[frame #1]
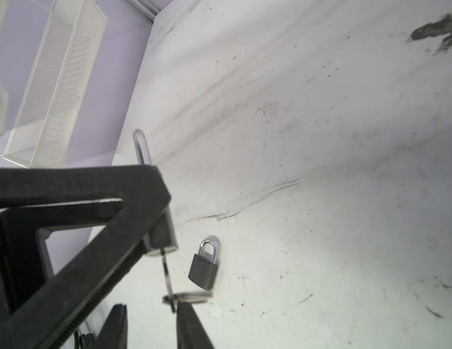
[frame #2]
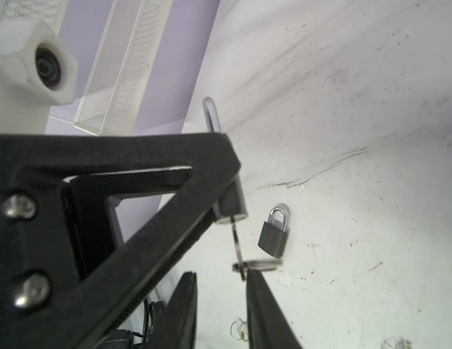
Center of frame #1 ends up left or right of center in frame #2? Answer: right
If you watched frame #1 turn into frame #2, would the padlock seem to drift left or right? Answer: right
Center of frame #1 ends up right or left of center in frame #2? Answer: right
